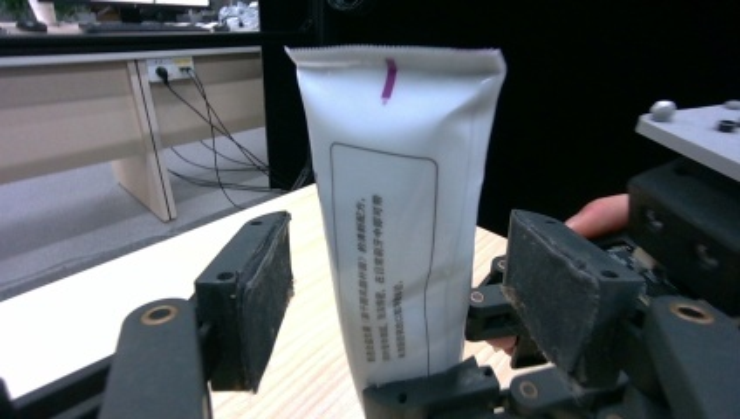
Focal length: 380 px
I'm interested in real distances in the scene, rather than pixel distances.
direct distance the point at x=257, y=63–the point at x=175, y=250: 55.9 in.
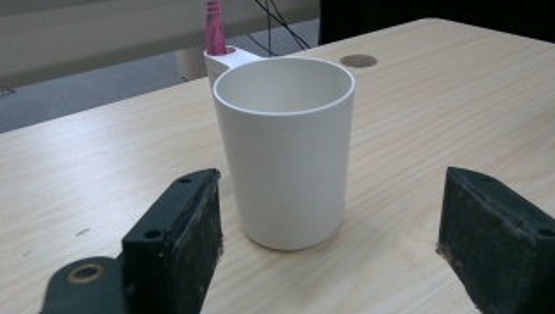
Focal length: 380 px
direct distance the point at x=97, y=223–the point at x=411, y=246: 8.3 in.
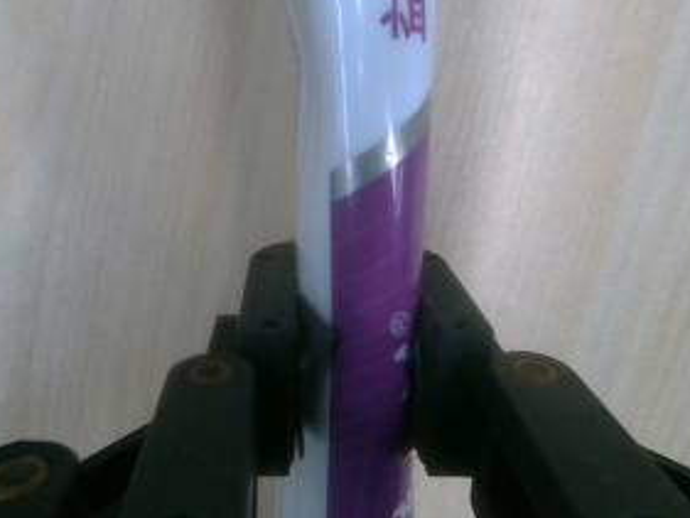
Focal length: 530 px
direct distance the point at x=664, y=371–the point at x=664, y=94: 2.2 in.
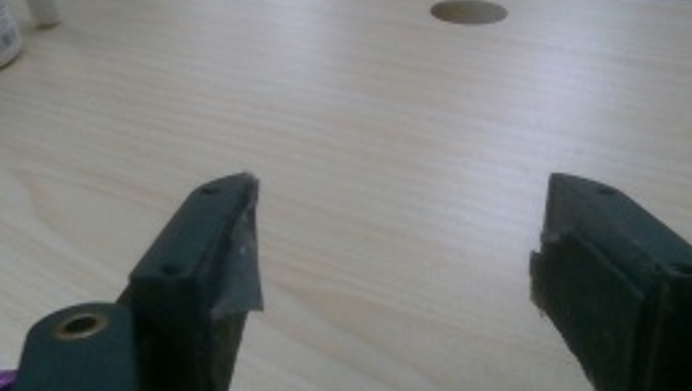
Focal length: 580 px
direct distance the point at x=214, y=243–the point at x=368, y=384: 3.5 in.
